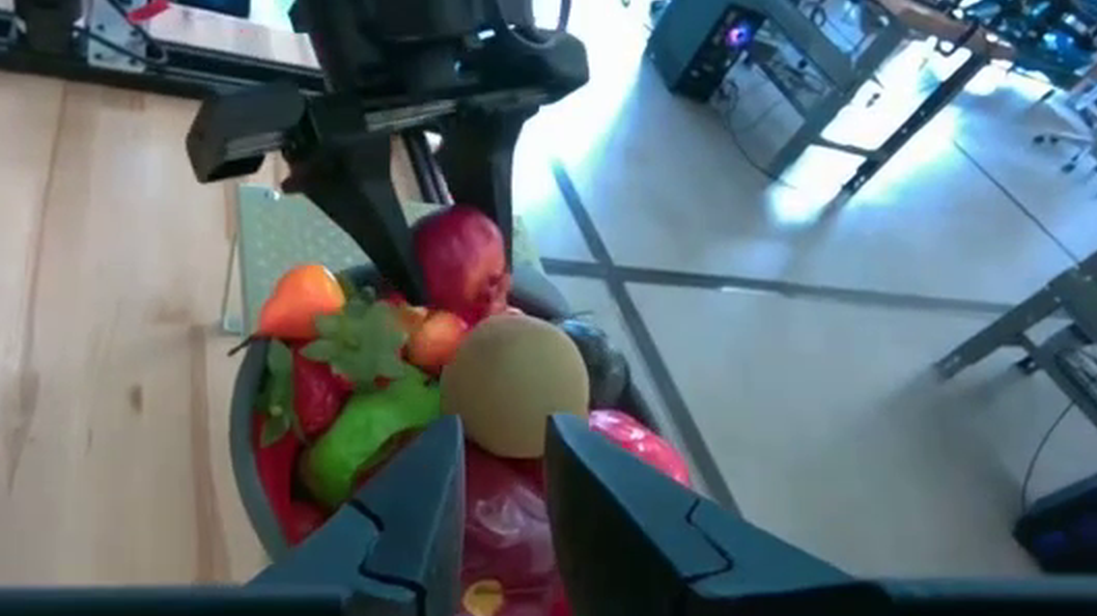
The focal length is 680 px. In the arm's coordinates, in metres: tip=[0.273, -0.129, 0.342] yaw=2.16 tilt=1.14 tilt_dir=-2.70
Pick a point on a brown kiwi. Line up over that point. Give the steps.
Brown kiwi: at (513, 374)
Spot straight below the gripper: below the picture
Gap right in the picture ≈ 0.034 m
Gap up in the picture ≈ 0.084 m
Picture right, in the arm's axes = (cos(yaw), sin(yaw)) = (cos(2.16), sin(2.16)) = (-0.556, 0.831)
Picture up, in the arm's axes = (-sin(yaw), cos(yaw)) = (-0.831, -0.556)
Move = gap right × picture right + gap up × picture up = 0.034 × (-0.556, 0.831) + 0.084 × (-0.831, -0.556) = (-0.089, -0.018) m
Target = tip + move = (0.273, -0.129) + (-0.089, -0.018) = (0.184, -0.147) m
Distance to move = √((-0.089)² + (-0.018)²) = 0.091 m
Lined up to begin with (within 0.02 m)? 0.091 ≥ 0.02, so no
